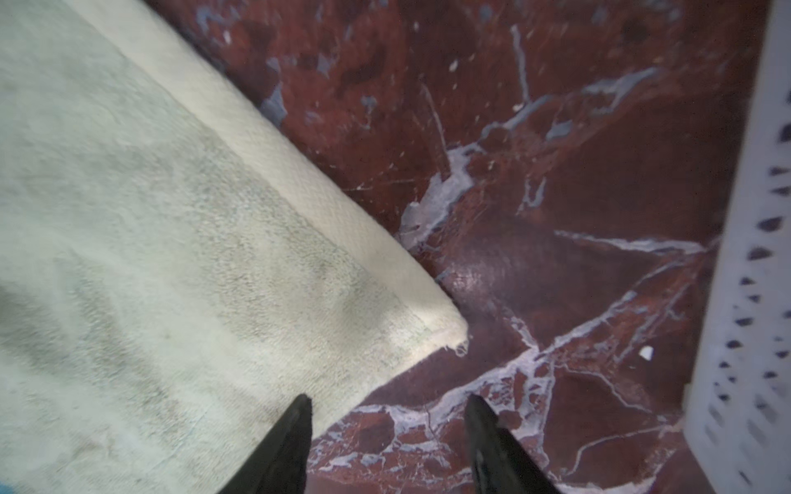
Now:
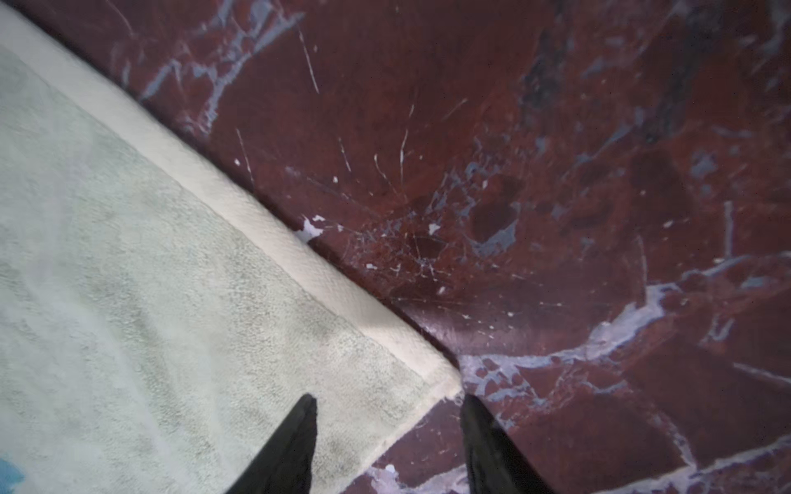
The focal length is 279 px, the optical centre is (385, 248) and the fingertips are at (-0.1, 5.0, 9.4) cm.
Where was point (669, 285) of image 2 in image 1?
[471, 147]
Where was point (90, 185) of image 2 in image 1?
out of view
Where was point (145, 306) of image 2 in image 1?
out of view
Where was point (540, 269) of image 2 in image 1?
[325, 147]
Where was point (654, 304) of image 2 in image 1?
[459, 173]
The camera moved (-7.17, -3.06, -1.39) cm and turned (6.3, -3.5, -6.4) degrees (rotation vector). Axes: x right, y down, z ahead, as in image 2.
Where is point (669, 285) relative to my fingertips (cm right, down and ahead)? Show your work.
In image 1: (471, 147)
Lens distortion: small
Without the rotation = (471, 147) rotated by (-6.3, 3.5, 6.4) degrees = (496, 190)
Disparity in x = 496 - 669 = -173 px
Pixels from centre = 496 - 385 = 111 px
Depth = (focal length × move right - pixels from centre × move ahead) / disparity = (279 × (-7.17) - 111 × (-1.39)) / (-173) = (-2000.43 - (-154.29)) / (-173) = -1846.14 / (-173) = 10.7 cm
Right of the camera = (x - centre x) × depth / focal length = (669 - 385) × 10.7 / 279 = 10.9 cm
Down from the camera = (y - centre y) × depth / focal length = (285 - 248) × 10.7 / 279 = 1.4 cm
Offset = (right, down, depth) - fingertips = (10.9, 1.4, 10.7) - (-0.1, 5.0, 9.4) = (11.0, -3.6, 1.3) cm
If I closed now, would that point be between the fingertips? no
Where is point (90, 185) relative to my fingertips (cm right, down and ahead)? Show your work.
In image 1: out of view, so can't triangulate
Depth ≈ 12.0 cm
Right of the camera = (x - centre x) × depth / focal length = (90 - 385) × 12.0 / 279 = -12.7 cm
Down from the camera = (y - centre y) × depth / focal length = (185 - 248) × 12.0 / 279 = -2.7 cm
Offset = (right, down, depth) - fingertips = (-12.7, -2.7, 12.0) - (-0.1, 5.0, 9.4) = (-12.6, -7.7, 2.6) cm
If I closed now, would that point be between the fingertips? no
